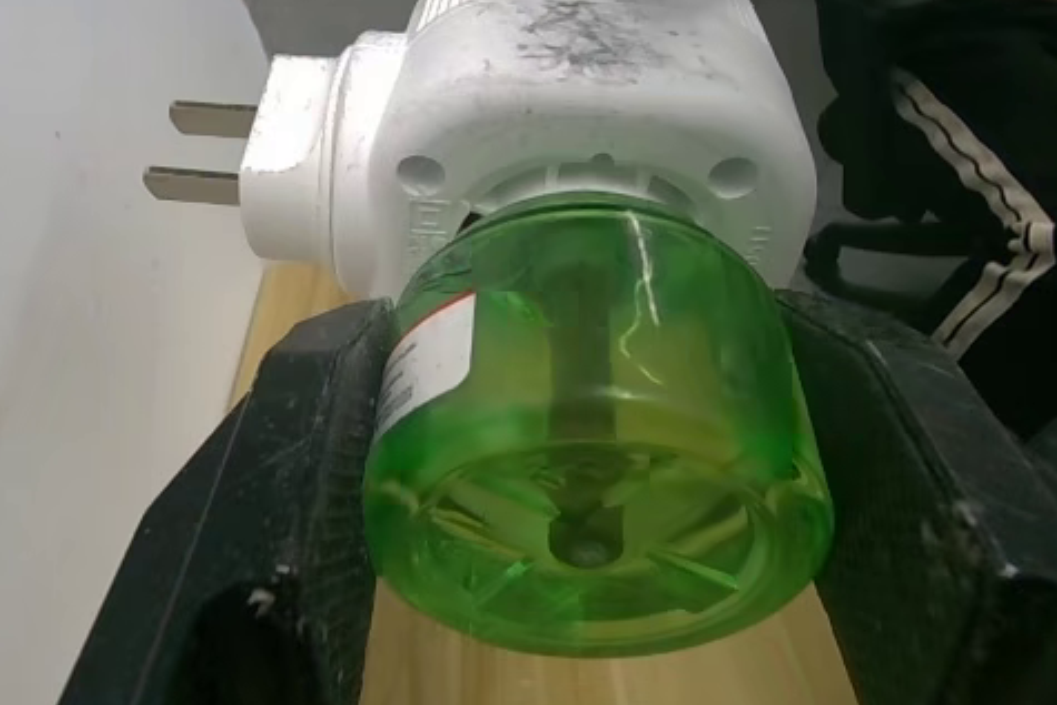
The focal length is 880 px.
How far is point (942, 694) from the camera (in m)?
0.062
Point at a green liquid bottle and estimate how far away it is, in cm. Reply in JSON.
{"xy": [593, 479], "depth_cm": 7.1}
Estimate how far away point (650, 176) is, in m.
0.096
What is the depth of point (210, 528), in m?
0.062
